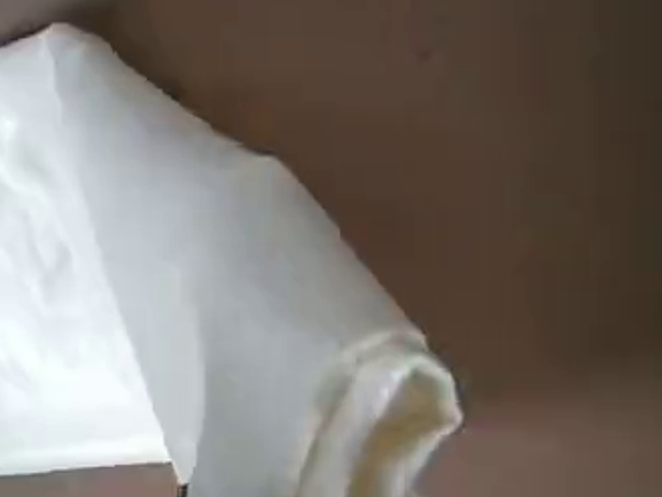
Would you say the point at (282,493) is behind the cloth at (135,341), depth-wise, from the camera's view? No
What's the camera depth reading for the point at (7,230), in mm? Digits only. 403
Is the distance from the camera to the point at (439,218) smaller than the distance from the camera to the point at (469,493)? Yes
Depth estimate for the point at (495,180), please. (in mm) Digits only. 324
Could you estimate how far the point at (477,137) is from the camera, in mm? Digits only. 317
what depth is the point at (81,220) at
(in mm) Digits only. 382
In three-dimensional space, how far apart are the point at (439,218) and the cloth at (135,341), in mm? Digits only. 193
